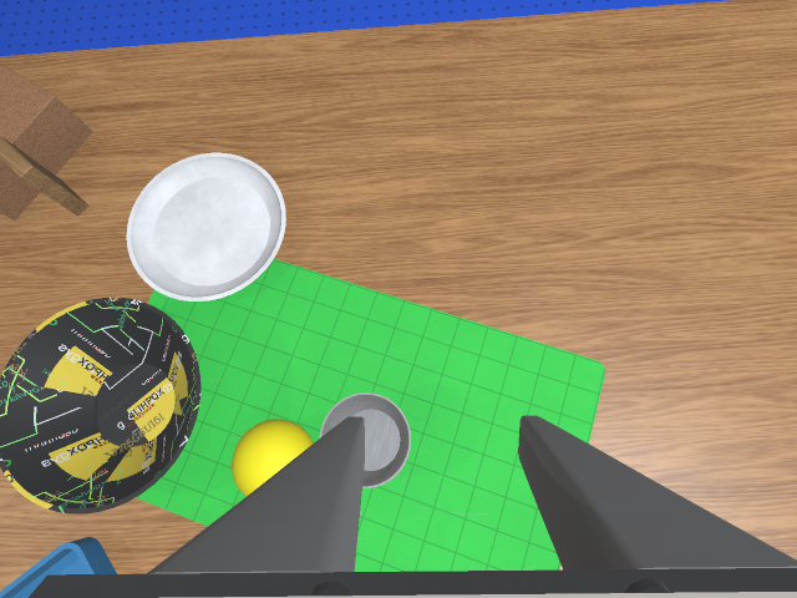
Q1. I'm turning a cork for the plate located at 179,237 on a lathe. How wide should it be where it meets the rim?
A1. Approximately 12.5 cm.

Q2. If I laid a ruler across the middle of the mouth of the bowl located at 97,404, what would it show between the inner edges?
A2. Approximately 13.8 cm.

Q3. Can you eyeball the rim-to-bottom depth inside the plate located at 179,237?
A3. Approximately 1.2 cm.

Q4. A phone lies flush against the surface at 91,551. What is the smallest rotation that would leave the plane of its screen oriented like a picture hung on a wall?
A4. Approximately 1 deg.

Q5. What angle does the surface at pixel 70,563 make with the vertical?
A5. Approximately 89 deg.

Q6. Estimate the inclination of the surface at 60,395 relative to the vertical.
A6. Approximately 39 deg.

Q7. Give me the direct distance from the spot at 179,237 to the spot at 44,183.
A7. Approximately 10.5 cm.

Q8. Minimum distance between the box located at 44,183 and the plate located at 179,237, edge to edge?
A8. Approximately 5.2 cm.

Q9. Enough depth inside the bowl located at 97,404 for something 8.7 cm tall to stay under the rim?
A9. No.

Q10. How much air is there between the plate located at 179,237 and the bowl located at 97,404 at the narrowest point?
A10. Approximately 3.1 cm.

